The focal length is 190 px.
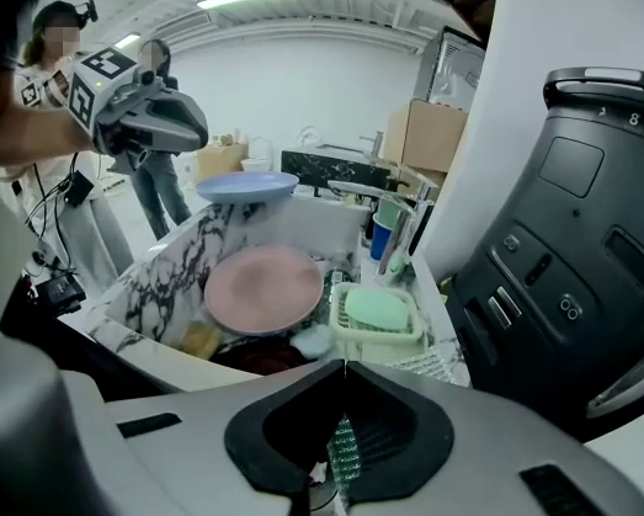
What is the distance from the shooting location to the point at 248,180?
1.656 feet

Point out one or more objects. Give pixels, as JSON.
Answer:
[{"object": "green mesh scrubber", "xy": [341, 446]}]

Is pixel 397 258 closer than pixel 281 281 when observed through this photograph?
Yes

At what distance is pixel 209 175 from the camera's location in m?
2.71

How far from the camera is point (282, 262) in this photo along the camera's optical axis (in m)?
0.47

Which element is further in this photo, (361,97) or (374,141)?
(361,97)

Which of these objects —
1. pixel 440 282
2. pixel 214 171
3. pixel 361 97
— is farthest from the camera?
pixel 214 171

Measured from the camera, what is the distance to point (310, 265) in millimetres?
454

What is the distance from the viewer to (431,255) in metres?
0.75

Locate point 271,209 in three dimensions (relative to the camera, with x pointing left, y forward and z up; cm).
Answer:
(13.3, 48.2, 12.6)

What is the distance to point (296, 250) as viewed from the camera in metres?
0.49

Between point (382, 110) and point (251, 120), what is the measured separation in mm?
2128

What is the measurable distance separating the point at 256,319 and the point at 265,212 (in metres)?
0.28

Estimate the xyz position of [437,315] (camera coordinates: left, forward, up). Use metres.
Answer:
(-0.145, 0.200, -0.072)

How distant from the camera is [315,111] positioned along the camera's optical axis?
8.397ft

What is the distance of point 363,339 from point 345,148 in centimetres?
155.2

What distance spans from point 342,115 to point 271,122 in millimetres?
1173

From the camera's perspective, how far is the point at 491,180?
512 millimetres
